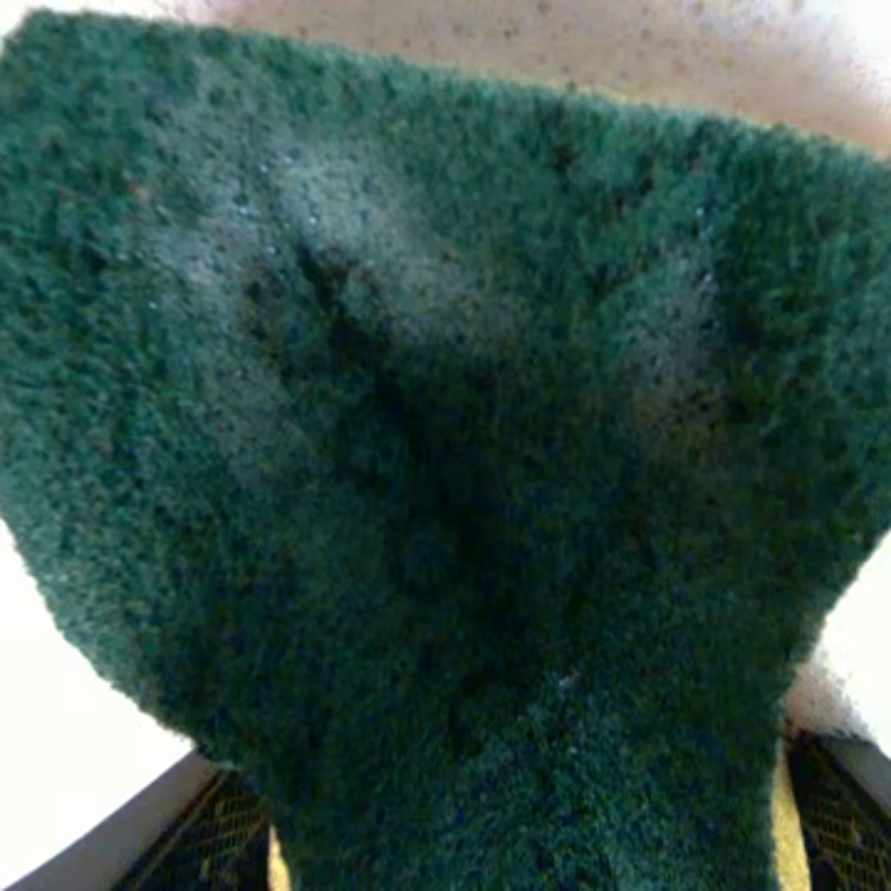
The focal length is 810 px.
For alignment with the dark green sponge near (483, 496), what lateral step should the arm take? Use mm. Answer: The horizontal offset in the image from the tool tip to the dark green sponge near (483, 496) is 5 millimetres left.
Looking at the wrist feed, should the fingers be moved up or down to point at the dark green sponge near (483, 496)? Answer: Judging by the wrist camera, the tool tip reaches alignment with the dark green sponge near (483, 496) by moving up.
